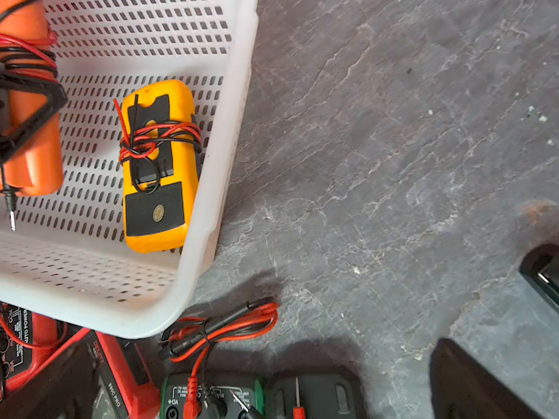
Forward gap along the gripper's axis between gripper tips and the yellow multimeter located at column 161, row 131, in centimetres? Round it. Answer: 21 cm.
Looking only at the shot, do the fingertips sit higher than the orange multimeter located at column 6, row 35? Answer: No.
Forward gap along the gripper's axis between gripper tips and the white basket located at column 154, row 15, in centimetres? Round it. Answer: 28 cm.
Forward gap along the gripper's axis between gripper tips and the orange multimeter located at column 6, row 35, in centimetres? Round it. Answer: 19 cm.
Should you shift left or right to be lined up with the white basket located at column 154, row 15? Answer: Left.
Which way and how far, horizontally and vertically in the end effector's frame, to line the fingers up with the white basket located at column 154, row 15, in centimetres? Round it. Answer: Left by 10 cm, then up by 6 cm.
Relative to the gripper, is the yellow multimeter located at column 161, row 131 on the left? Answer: Yes.
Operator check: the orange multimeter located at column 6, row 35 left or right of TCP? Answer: Left.
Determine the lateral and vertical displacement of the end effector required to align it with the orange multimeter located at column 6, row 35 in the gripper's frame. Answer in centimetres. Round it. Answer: Left by 18 cm, then up by 6 cm.
